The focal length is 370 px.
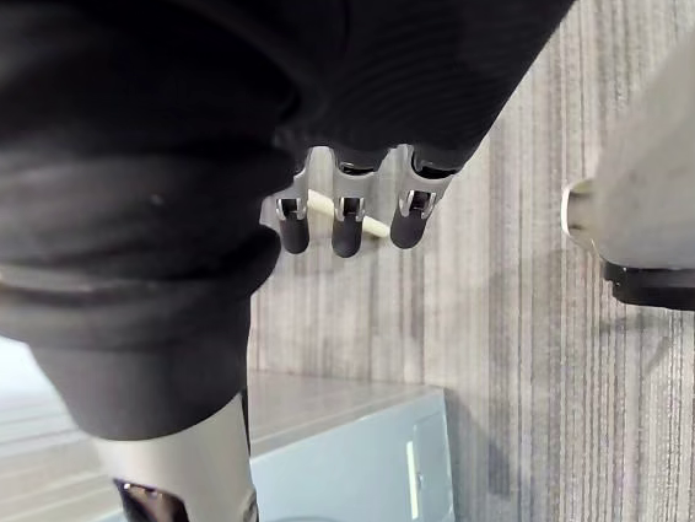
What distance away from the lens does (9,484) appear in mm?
291

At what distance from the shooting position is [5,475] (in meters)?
0.305

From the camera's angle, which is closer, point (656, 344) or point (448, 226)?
point (656, 344)

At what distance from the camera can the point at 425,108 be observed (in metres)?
0.075

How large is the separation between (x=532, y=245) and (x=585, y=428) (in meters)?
0.250

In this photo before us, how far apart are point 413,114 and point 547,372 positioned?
53.3 cm

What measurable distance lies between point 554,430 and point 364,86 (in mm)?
572

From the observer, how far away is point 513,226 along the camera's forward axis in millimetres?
547

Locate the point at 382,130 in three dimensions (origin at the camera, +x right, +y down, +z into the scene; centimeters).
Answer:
(0.7, -2.8, 8.1)

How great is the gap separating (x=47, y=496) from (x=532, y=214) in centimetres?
61.2

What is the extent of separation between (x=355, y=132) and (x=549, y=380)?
1.765ft

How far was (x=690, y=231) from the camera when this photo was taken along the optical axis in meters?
0.208

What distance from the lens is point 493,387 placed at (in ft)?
1.786

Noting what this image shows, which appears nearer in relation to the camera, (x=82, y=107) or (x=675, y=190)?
(x=82, y=107)

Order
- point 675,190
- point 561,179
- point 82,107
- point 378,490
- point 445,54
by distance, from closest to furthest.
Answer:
point 82,107, point 445,54, point 675,190, point 378,490, point 561,179

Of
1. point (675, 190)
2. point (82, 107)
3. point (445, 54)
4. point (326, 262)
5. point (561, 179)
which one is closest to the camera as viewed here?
point (82, 107)

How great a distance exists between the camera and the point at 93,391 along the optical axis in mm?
54

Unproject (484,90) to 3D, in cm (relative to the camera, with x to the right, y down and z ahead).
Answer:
(2.6, -3.3, 7.4)

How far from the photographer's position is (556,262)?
508 millimetres

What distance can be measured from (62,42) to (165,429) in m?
0.054

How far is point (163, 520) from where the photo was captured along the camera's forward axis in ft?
0.205

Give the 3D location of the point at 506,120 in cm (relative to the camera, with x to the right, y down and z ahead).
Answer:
(23.5, -20.6, 56.4)
